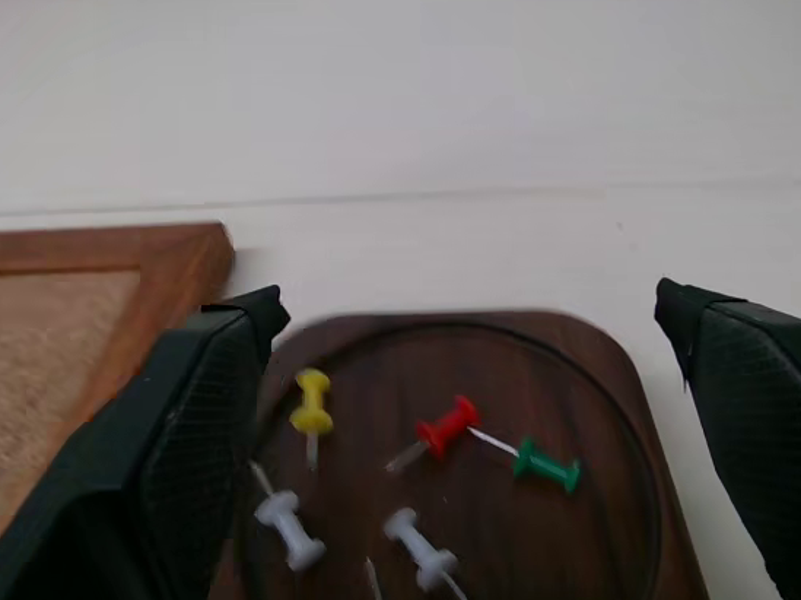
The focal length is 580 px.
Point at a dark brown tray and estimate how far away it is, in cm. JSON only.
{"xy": [547, 378], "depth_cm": 14.3}
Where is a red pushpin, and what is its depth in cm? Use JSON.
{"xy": [438, 434], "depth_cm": 13.2}
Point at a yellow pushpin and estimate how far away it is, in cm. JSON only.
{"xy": [311, 419], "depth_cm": 13.5}
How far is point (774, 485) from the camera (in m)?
0.07
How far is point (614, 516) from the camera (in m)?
0.12
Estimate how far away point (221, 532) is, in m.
0.07
